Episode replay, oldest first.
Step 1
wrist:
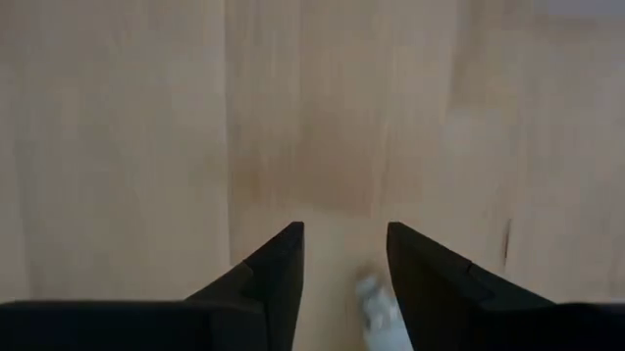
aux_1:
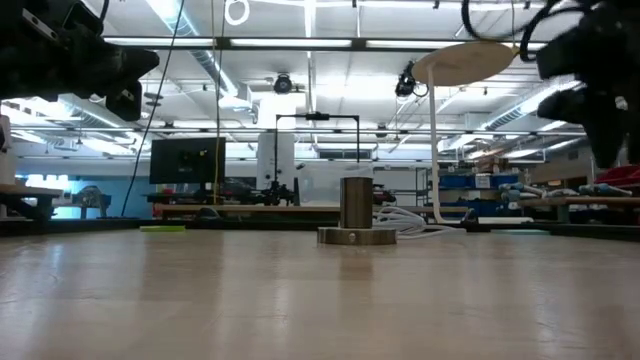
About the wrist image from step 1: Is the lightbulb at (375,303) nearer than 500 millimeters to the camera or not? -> yes
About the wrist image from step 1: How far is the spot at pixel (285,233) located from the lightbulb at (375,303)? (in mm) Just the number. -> 137
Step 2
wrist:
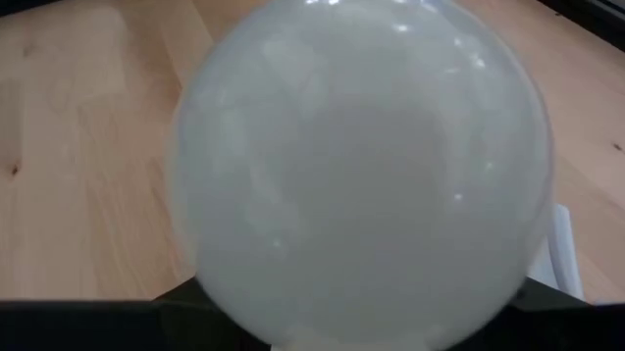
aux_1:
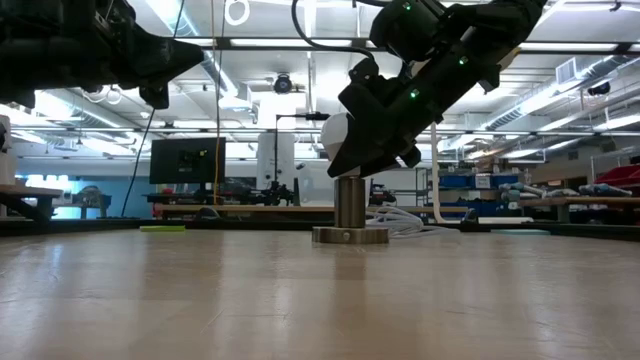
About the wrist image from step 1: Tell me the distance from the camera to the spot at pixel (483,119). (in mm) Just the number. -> 188
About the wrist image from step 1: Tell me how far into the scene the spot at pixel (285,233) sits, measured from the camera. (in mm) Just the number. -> 95
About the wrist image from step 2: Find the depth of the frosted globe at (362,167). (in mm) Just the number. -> 60
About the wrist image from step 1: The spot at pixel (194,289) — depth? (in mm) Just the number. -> 206
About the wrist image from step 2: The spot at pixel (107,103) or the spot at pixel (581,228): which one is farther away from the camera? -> spot at pixel (107,103)
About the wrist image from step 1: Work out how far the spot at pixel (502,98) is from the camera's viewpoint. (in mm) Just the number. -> 186
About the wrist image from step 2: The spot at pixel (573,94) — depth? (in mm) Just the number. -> 230
